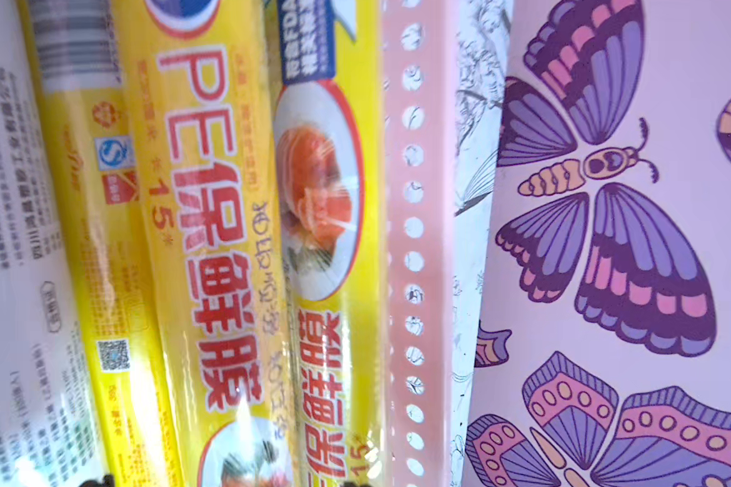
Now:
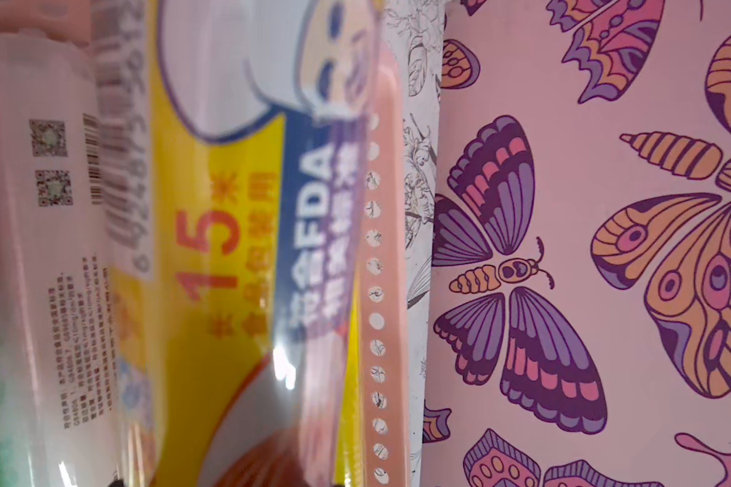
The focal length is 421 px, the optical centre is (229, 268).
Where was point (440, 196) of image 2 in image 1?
[513, 78]
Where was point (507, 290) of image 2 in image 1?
[593, 188]
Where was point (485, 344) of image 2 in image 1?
[559, 255]
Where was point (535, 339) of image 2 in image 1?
[625, 246]
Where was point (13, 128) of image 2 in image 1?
out of view
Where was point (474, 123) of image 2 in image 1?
out of view
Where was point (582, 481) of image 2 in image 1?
[673, 410]
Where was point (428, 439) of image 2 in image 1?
[482, 363]
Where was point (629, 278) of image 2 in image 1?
out of view
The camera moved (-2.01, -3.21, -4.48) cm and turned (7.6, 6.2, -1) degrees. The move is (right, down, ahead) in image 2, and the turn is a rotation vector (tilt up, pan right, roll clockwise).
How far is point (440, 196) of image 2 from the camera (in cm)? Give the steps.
Same point in image 1: (513, 78)
Lens distortion: small, but non-square pixels can throw off triangulation
Depth ≈ 51.1 cm
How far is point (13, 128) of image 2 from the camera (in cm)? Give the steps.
Same point in image 1: out of view, so can't triangulate
Depth ≈ 11.8 cm
